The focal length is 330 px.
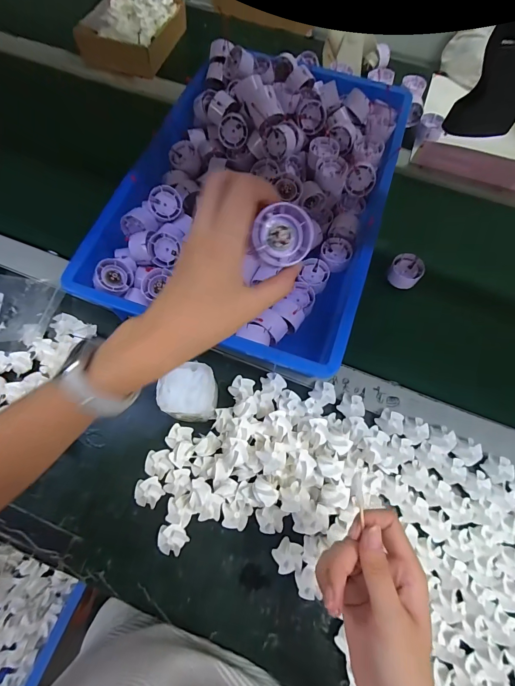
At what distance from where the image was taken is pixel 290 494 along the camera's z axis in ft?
1.203

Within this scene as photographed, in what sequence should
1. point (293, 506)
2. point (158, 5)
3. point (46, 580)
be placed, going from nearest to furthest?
1. point (293, 506)
2. point (46, 580)
3. point (158, 5)

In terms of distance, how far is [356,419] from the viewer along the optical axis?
417mm

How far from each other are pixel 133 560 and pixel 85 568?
0.182 feet

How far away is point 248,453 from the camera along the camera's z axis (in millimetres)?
379

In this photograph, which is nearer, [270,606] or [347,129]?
[270,606]

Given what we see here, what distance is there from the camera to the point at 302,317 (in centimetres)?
45.7

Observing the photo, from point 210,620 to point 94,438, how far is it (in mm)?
248

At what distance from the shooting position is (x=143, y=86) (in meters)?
0.728

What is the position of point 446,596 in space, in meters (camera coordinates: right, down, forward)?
(0.202, 0.270, 0.354)

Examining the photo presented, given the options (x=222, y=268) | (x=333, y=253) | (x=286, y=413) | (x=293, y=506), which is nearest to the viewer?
(x=222, y=268)

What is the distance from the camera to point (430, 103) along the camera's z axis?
0.692 m

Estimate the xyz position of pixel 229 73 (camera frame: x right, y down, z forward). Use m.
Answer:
(-0.048, -0.456, 0.562)

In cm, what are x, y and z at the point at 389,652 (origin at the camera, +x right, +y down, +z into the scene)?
(8.8, 20.6, 22.1)

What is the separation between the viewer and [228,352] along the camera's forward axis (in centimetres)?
44.7

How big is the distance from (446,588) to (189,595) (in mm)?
279

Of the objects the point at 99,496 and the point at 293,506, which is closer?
the point at 293,506

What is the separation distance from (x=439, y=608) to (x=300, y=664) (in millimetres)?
158

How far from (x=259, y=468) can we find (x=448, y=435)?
240mm

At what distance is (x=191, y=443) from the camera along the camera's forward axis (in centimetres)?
41.0

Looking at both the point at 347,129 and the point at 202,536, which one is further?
the point at 347,129

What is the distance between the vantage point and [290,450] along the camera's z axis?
0.385 metres

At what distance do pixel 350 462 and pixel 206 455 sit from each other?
0.555ft
